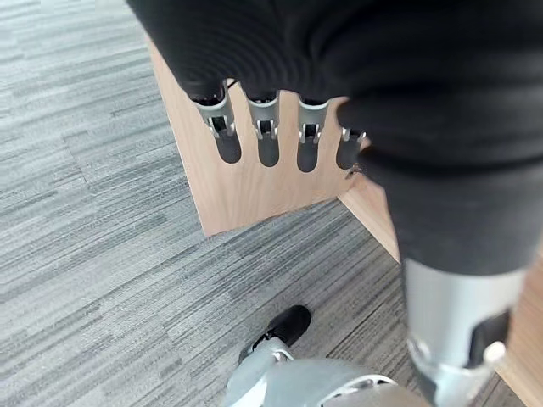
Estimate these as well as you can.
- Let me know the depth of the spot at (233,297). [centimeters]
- That's 61 centimeters.
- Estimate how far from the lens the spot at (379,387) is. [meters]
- The camera is 0.20 meters from the spot at (379,387).
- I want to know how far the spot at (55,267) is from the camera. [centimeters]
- It's 60 centimeters away.
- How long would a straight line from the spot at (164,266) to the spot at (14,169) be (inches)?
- Straight line: 19 inches.
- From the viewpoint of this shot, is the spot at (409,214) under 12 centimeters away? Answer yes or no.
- Yes
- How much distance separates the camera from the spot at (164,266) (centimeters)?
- 62 centimeters.
